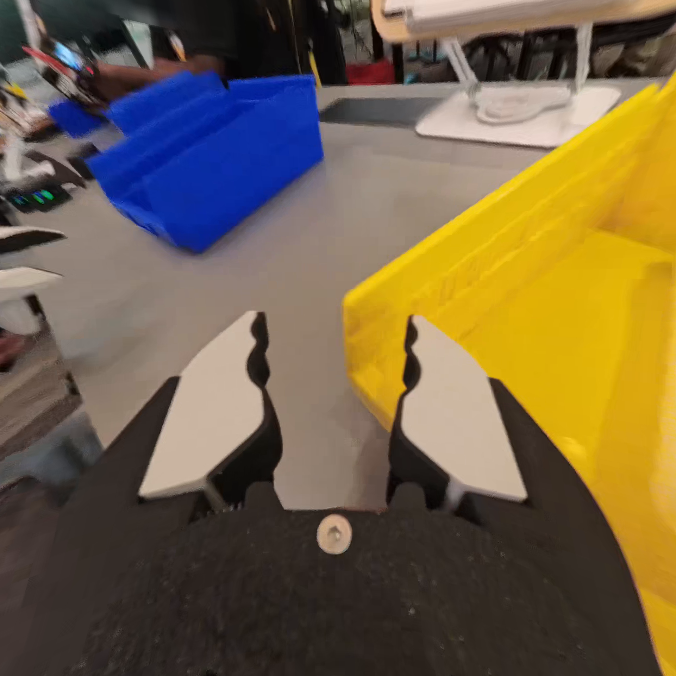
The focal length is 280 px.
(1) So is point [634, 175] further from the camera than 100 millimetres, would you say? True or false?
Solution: true
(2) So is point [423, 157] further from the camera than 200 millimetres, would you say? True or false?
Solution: true
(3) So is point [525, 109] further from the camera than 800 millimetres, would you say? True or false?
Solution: false
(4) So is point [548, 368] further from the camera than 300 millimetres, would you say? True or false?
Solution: false
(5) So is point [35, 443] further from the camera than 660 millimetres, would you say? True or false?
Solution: false
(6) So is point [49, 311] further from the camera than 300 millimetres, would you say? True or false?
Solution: true
